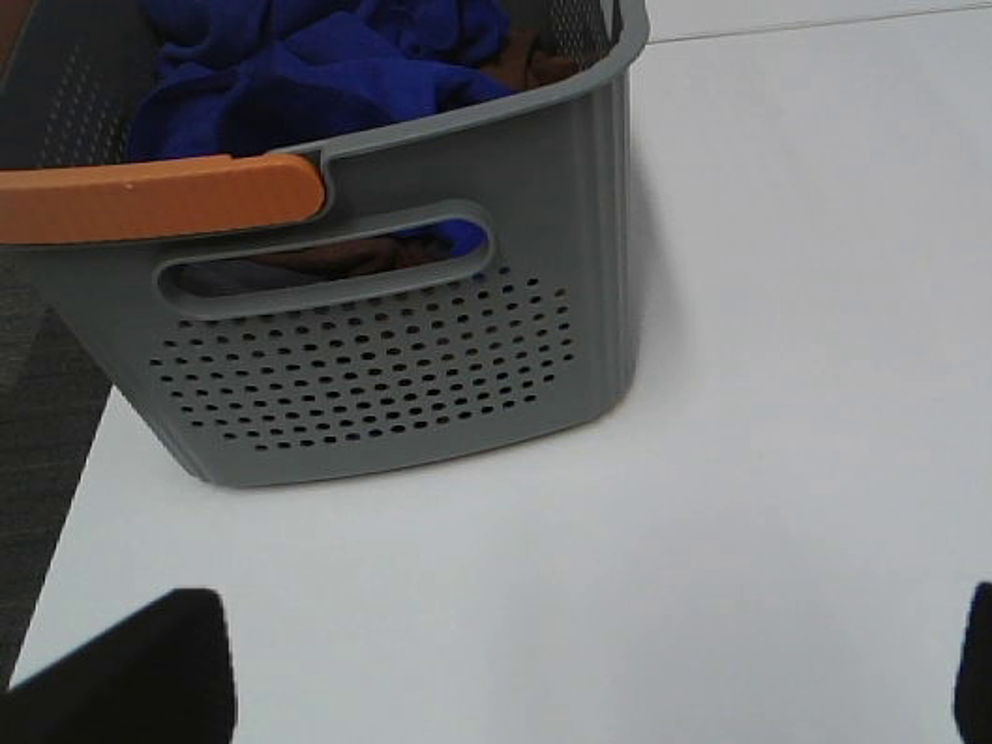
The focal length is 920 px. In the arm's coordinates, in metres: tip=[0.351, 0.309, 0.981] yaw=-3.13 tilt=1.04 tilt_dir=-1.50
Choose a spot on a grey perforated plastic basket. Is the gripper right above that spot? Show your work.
Grey perforated plastic basket: at (377, 358)
Where the gripper would land: below the picture
Gap right in the picture ~ -0.104 m
Gap up in the picture ~ 0.205 m
Picture right, in the arm's axes = (cos(yaw), sin(yaw)) = (cos(-3.13), sin(-3.13)) = (-1.000, -0.012)
Picture up, in the arm's axes = (-sin(yaw), cos(yaw)) = (0.012, -1.000)
Move = gap right * picture right + gap up * picture up = -0.104 * (-1.000, -0.012) + 0.205 * (0.012, -1.000) = (0.106, -0.204) m
Target = tip + move = (0.351, 0.309) + (0.106, -0.204) = (0.457, 0.105) m
Length of the move = sqrt(0.106**2 + (-0.204)**2) = 0.230 m
Lined up (within 0.02 m)? 0.230 >= 0.02, so no
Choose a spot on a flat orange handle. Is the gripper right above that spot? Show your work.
Flat orange handle: at (160, 197)
Where the gripper would land: below the picture
Gap right in the picture ~ -0.145 m
Gap up in the picture ~ 0.188 m
Picture right, in the arm's axes = (cos(yaw), sin(yaw)) = (cos(-3.13), sin(-3.13)) = (-1.000, -0.012)
Picture up, in the arm's axes = (-sin(yaw), cos(yaw)) = (0.012, -1.000)
Move = gap right * picture right + gap up * picture up = -0.145 * (-1.000, -0.012) + 0.188 * (0.012, -1.000) = (0.147, -0.186) m
Target = tip + move = (0.351, 0.309) + (0.147, -0.186) = (0.498, 0.123) m
Length of the move = sqrt(0.147**2 + (-0.186)**2) = 0.237 m
Lined up (within 0.02 m)? 0.237 >= 0.02, so no
